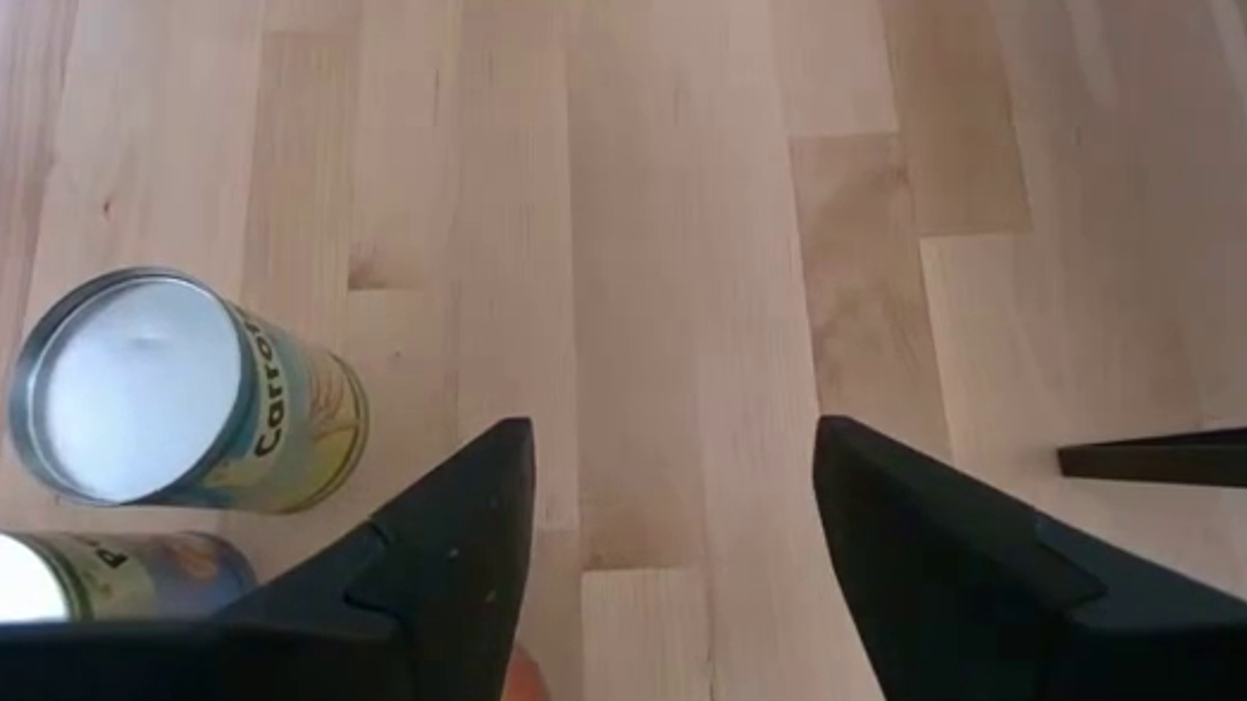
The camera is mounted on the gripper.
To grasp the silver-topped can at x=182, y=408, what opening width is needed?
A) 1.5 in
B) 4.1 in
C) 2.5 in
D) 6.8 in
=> C
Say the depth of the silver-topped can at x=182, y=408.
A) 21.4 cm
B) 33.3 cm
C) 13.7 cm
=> A
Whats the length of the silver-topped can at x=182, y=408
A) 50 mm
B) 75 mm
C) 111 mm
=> C
